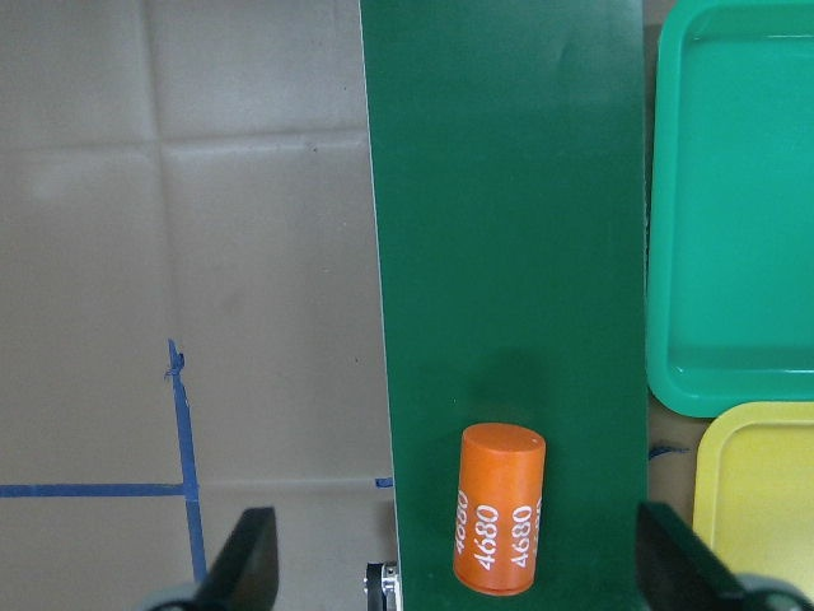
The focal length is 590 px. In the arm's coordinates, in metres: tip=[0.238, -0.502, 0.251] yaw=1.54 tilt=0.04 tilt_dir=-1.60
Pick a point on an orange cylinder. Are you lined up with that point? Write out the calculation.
Orange cylinder: at (501, 455)
Going straight down, the gripper lands at: (444, 377)
Offset right in the image ≈ 0.028 m
Offset up in the image ≈ -0.034 m
Image right, in the arm's axes = (cos(yaw), sin(yaw)) = (cos(1.54), sin(1.54)) = (0.031, 1.000)
Image up, in the arm's axes = (-sin(yaw), cos(yaw)) = (-1.000, 0.031)
Move = offset right · image right + offset up · image up = 0.028 · (0.031, 1.000) + (-0.034) · (-1.000, 0.031) = (0.035, 0.027) m
Goal = tip + move = (0.238, -0.502) + (0.035, 0.027) = (0.273, -0.475) m
Distance to move = √(0.035² + 0.027²) = 0.044 m
Lined up (within 0.02 m)? 0.044 ≥ 0.02, so no
